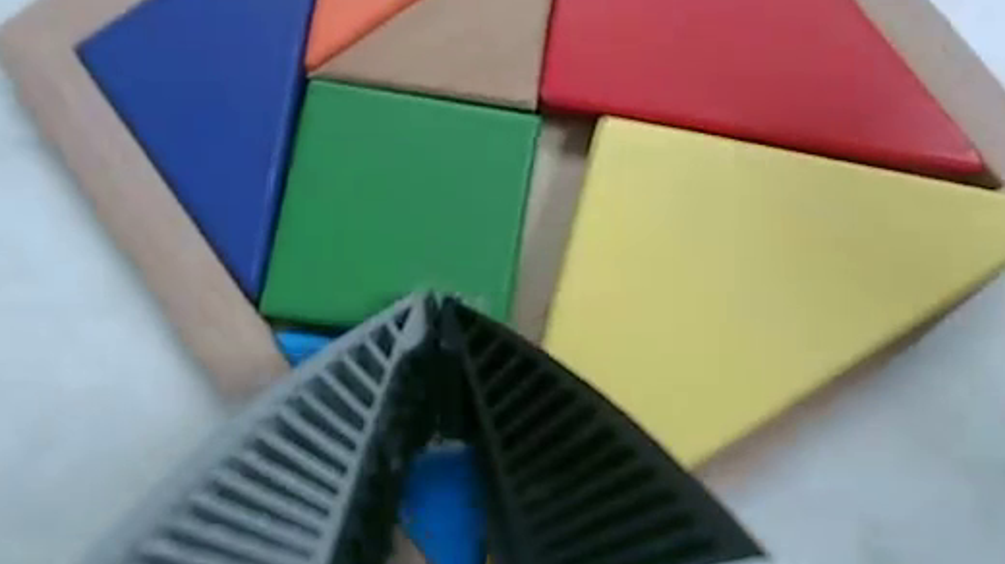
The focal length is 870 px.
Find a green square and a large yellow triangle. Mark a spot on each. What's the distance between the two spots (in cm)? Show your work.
Green square: pixel (399, 196), depth ≈ 13.3 cm
Large yellow triangle: pixel (758, 284), depth ≈ 12.8 cm
Gap in the image plane ≈ 5.5 cm
Depth gap = 13.3 - 12.8 = 0.5 cm
Straight-line distance = sqrt(gap in the image plane^2 + depth gap^2) = sqrt(5.5^2 + 0.5^2) = 5.5 cm
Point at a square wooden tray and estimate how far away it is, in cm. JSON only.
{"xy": [143, 196], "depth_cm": 13.5}
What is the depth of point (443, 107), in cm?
13.5
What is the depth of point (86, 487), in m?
0.131
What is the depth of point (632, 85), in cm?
13.5
